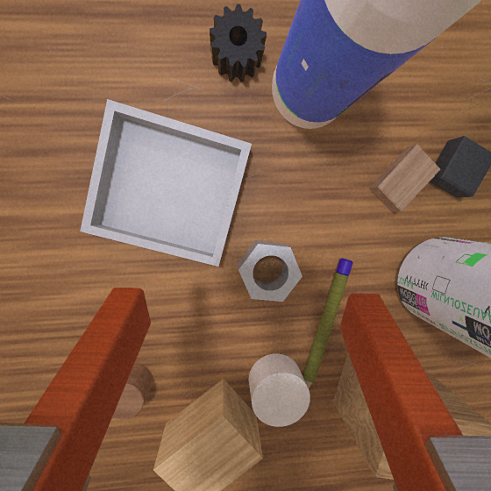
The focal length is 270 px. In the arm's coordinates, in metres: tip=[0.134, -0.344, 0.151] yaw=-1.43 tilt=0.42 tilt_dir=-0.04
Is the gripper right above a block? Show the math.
Block: at (209, 442)
Spot straight below the gripper: (235, 257)
Offset right in the image ≈ -0.016 m
Offset up in the image ≈ -0.117 m
Image right, in the arm's axes = (cos(yaw), sin(yaw)) = (cos(-1.43), sin(-1.43)) = (0.140, -0.990)
Image up, in the arm's axes = (-sin(yaw), cos(yaw)) = (0.990, 0.140)
Move = offset right × image right + offset up × image up = -0.016 × (0.140, -0.990) + (-0.117) × (0.990, 0.140) = (-0.118, -0.001) m
Goal = tip + move = (0.134, -0.344) + (-0.118, -0.001) = (0.016, -0.345) m
Length of the move = √((-0.118)² + (-0.001)²) = 0.118 m
Lined up (within 0.02 m)? 0.118 ≥ 0.02, so no
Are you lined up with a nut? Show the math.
Nut: at (277, 285)
Spot straight below the gripper: (235, 257)
Offset right in the image ≈ 0.031 m
Offset up in the image ≈ -0.018 m
Image right, in the arm's axes = (cos(yaw), sin(yaw)) = (cos(-1.43), sin(-1.43)) = (0.140, -0.990)
Image up, in the arm's axes = (-sin(yaw), cos(yaw)) = (0.990, 0.140)
Move = offset right × image right + offset up × image up = 0.031 × (0.140, -0.990) + (-0.018) × (0.990, 0.140) = (-0.013, -0.033) m
Goal = tip + move = (0.134, -0.344) + (-0.013, -0.033) = (0.121, -0.377) m
Length of the move = √((-0.013)² + (-0.033)²) = 0.035 m
Lined up (within 0.02 m)? 0.035 ≥ 0.02, so no
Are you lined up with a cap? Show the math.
Cap: at (278, 390)
Spot straight below the gripper: (235, 257)
Offset right in the image ≈ 0.031 m
Offset up in the image ≈ -0.091 m
Image right, in the arm's axes = (cos(yaw), sin(yaw)) = (cos(-1.43), sin(-1.43)) = (0.140, -0.990)
Image up, in the arm's axes = (-sin(yaw), cos(yaw)) = (0.990, 0.140)
Move = offset right × image right + offset up × image up = 0.031 × (0.140, -0.990) + (-0.091) × (0.990, 0.140) = (-0.086, -0.043) m
Goal = tip + move = (0.134, -0.344) + (-0.086, -0.043) = (0.048, -0.387) m
Length of the move = √((-0.086)² + (-0.043)²) = 0.096 m
Lined up (within 0.02 m)? 0.096 ≥ 0.02, so no
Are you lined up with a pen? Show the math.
Pen: at (327, 320)
Spot straight below the gripper: (235, 257)
Offset right in the image ≈ 0.070 m
Offset up in the image ≈ -0.046 m
Image right, in the arm's axes = (cos(yaw), sin(yaw)) = (cos(-1.43), sin(-1.43)) = (0.140, -0.990)
Image up, in the arm's axes = (-sin(yaw), cos(yaw)) = (0.990, 0.140)
Move = offset right × image right + offset up × image up = 0.070 × (0.140, -0.990) + (-0.046) × (0.990, 0.140) = (-0.036, -0.076) m
Goal = tip + move = (0.134, -0.344) + (-0.036, -0.076) = (0.098, -0.420) m
Length of the move = √((-0.036)² + (-0.076)²) = 0.084 m
Lined up (within 0.02 m)? 0.084 ≥ 0.02, so no
